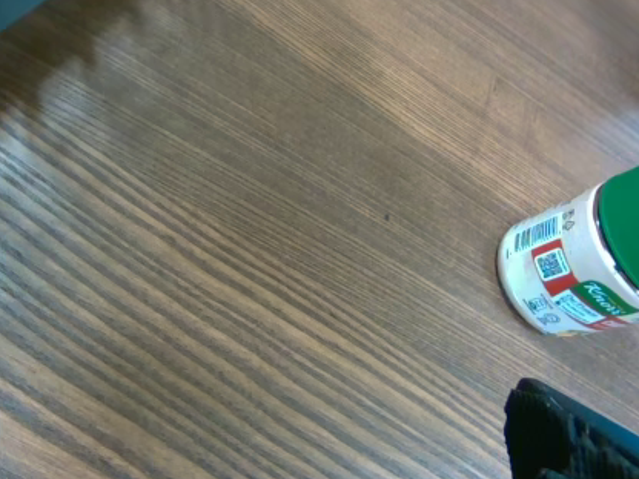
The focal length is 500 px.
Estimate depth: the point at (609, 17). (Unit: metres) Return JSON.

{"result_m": 0.488}

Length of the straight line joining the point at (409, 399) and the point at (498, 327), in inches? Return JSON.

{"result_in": 2.8}

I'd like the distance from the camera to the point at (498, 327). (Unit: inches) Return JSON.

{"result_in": 10.7}

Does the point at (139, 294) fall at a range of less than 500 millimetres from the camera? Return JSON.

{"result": true}

